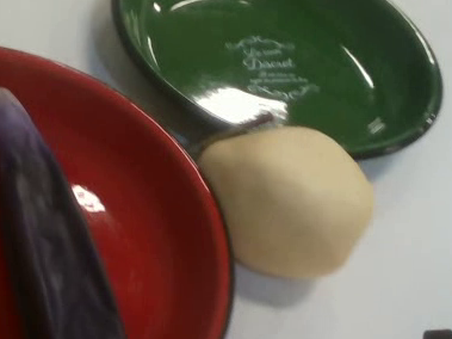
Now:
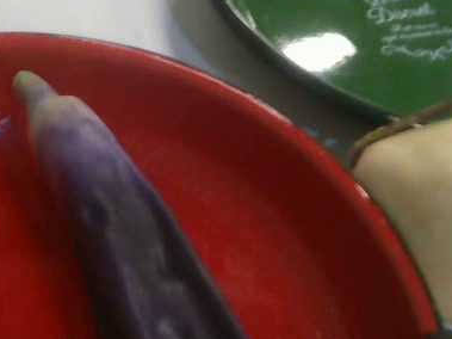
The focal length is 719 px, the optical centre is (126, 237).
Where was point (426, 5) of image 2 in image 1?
[289, 60]
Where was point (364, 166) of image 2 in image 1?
[205, 157]
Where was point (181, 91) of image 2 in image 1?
[86, 95]
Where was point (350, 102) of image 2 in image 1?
[206, 116]
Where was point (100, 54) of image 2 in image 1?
[30, 64]
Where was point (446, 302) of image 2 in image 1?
[248, 253]
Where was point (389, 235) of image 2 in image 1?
[210, 202]
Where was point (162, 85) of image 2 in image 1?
[73, 90]
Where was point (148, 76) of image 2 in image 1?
[63, 83]
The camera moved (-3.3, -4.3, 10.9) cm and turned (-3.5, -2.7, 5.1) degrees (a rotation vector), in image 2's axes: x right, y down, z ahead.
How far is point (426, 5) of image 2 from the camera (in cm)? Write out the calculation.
Same point in image 1: (289, 60)
Lens distortion: small
Without the rotation = (289, 60) rotated by (3.5, 2.7, -5.1) degrees = (309, -6)
Shift in x = 309 - 426 = -117 px
Pixels from centre = 309 - 126 = 183 px
Depth = (focal length * move right - pixels from centre * move ahead) / shift = (719 * (-3.3) - 183 * 10.9) / (-117) = (-2372.7 - 1994.7) / (-117) = -4367.4 / (-117) = 37.3 cm
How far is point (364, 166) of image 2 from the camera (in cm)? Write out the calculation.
Same point in image 1: (205, 157)
Lens distortion: small
Without the rotation = (205, 157) rotated by (3.5, 2.7, -5.1) degrees = (231, 103)
Shift in x = 231 - 364 = -133 px
Pixels from centre = 231 - 126 = 105 px
Depth = (focal length * move right - pixels from centre * move ahead) / shift = (719 * (-3.3) - 105 * 10.9) / (-133) = (-2372.7 - 1144.5) / (-133) = -3517.2 / (-133) = 26.4 cm
